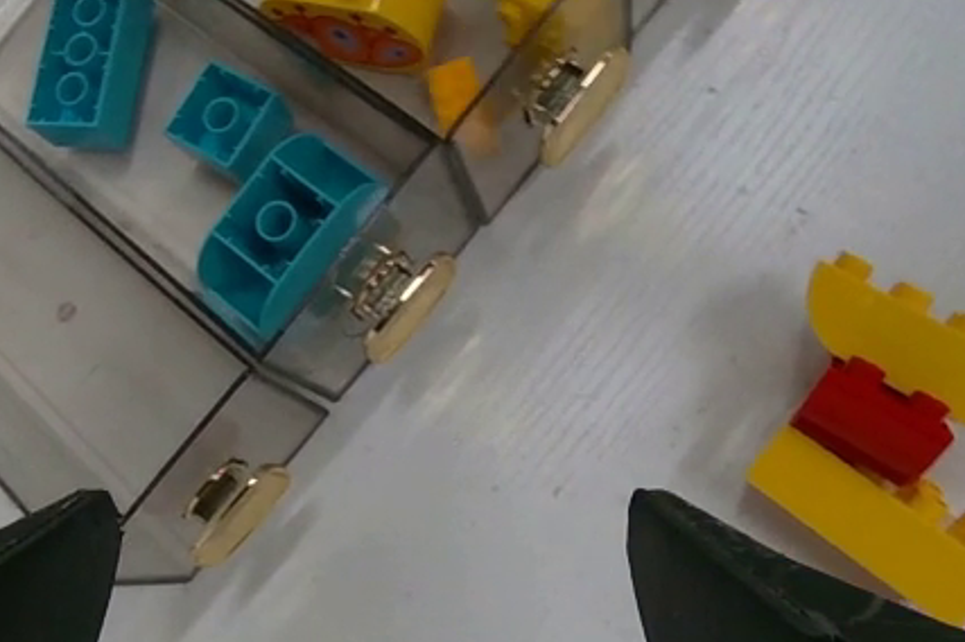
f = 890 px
The straight-line distance between the gripper tips and the curved yellow brick @ (948,360) is 15.3 cm.
